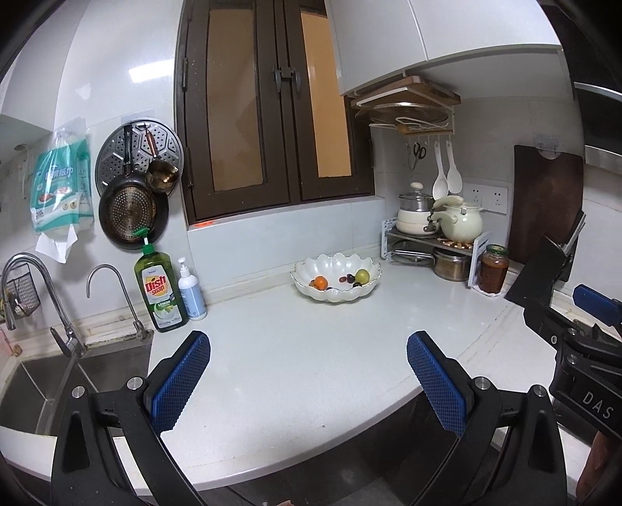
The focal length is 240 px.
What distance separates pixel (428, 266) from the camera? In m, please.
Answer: 0.856 meters
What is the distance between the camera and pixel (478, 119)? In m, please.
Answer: 0.571 meters
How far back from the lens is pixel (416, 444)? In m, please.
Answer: 0.444 meters
